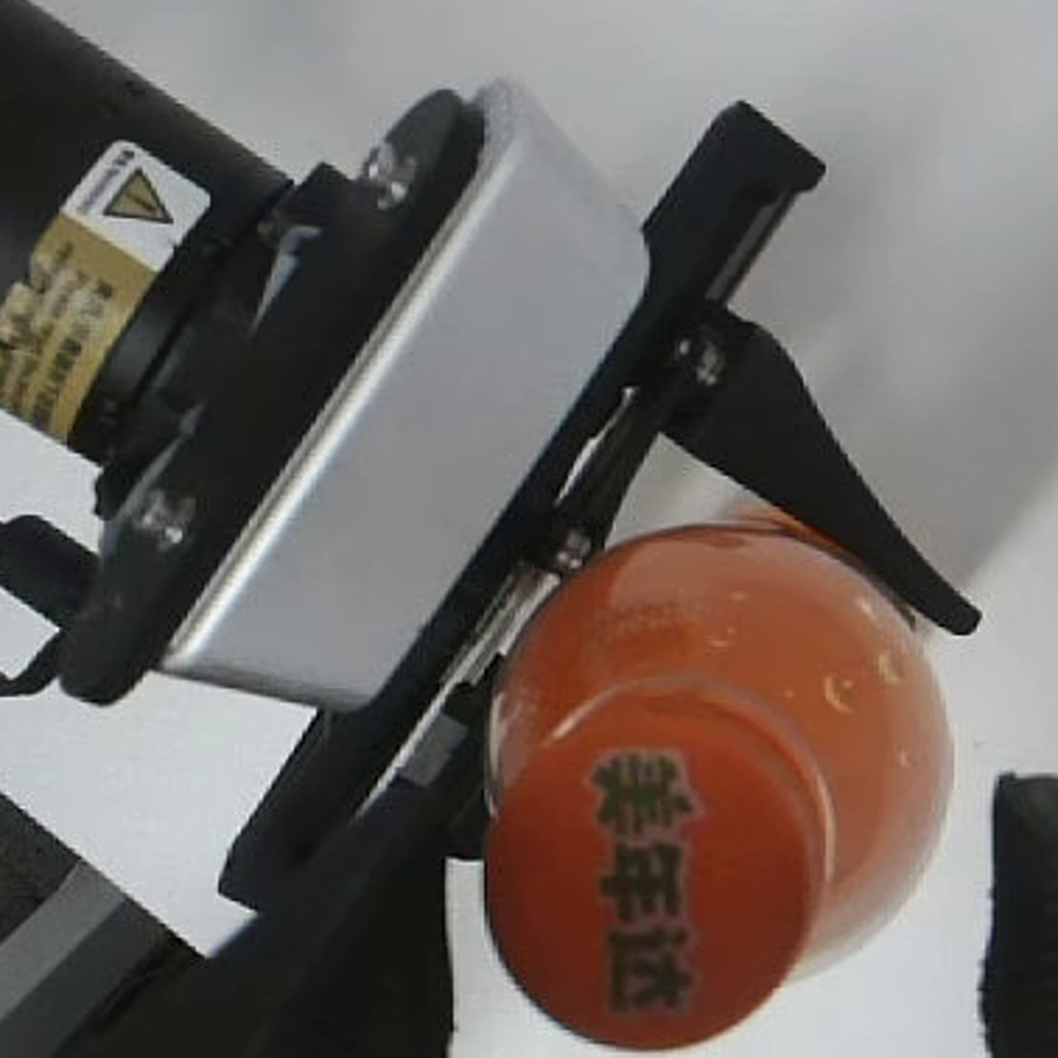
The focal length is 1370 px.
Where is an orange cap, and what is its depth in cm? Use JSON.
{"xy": [656, 852], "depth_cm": 11.5}
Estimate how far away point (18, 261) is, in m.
0.193
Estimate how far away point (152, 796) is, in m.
0.370
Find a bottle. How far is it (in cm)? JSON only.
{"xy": [717, 745], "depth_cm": 11.7}
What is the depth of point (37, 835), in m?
1.080
